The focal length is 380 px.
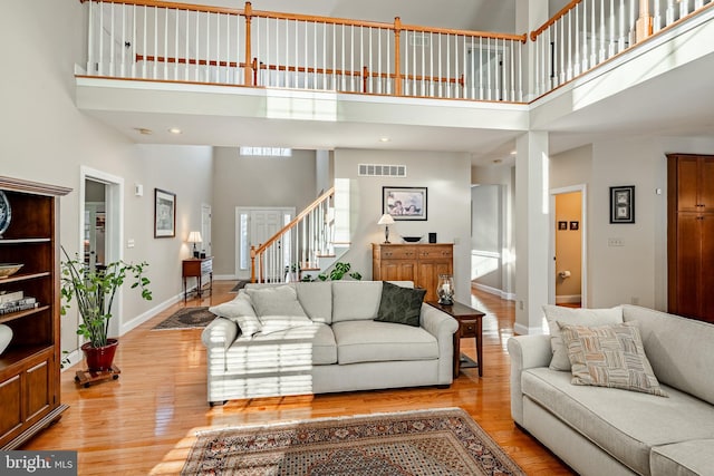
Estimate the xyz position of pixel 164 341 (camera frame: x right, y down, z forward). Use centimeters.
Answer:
(-234, 126, 459)

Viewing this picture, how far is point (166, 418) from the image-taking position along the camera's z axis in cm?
271

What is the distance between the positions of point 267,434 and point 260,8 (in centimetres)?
674

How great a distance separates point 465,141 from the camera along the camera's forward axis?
5.38 metres

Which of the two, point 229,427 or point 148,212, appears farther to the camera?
point 148,212

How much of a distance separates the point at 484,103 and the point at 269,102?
2.57 meters

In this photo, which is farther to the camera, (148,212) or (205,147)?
(205,147)

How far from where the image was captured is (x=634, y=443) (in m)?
1.62

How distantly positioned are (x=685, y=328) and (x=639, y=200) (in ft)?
12.5

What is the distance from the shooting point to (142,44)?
5805mm

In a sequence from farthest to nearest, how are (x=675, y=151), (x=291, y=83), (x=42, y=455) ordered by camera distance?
(x=291, y=83) > (x=675, y=151) > (x=42, y=455)

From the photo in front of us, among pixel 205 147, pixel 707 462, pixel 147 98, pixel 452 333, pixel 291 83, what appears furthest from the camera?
pixel 205 147

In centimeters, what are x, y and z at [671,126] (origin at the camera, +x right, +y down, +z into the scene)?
(377, -134, 453)

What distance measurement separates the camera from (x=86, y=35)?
4.11 metres

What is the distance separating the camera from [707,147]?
5.25 meters

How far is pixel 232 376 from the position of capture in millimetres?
2898

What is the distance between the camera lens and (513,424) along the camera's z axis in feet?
8.61

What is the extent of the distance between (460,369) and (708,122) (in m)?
4.11

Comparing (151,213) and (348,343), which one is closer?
(348,343)

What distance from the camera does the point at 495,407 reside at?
2.88 meters

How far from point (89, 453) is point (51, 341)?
84 cm

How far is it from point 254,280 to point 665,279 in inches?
221

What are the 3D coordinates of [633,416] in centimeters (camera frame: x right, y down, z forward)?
(130, 84, 178)
